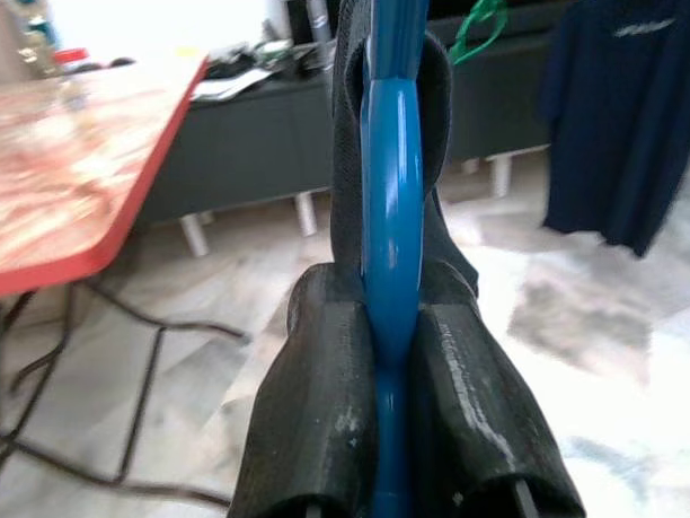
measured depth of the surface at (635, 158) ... 101.2 centimeters
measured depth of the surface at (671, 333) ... 105.3 centimeters
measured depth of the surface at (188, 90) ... 77.3 centimeters
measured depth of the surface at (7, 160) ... 56.3 centimeters
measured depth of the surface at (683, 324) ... 107.0 centimeters
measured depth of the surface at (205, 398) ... 105.4 centimeters
